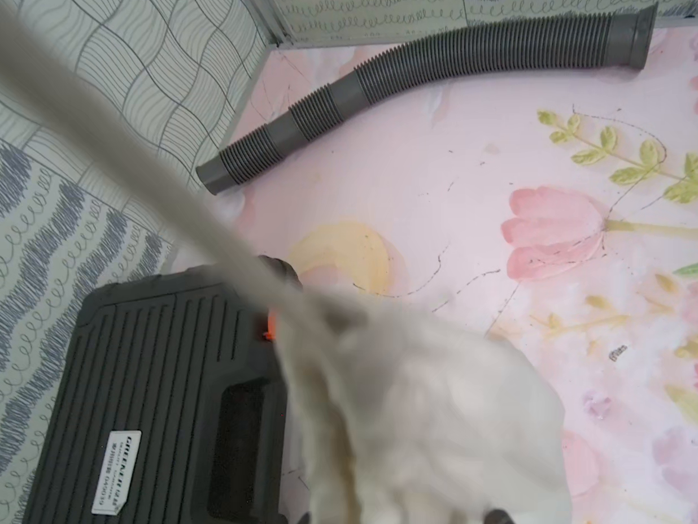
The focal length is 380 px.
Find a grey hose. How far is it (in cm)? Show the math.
Pixel: (575, 41)
Opposite edges: (240, 138), (654, 17)
Size in the image = √((654 - 240)² + (138 - 17)²) = 431 px
Real size ≈ 48.9 cm
Depth = focal length · real size / size in the image = 380 · 48.9 / 431 = 43.1 cm
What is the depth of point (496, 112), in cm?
45.5
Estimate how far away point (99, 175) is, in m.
0.474
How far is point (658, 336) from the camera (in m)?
0.330
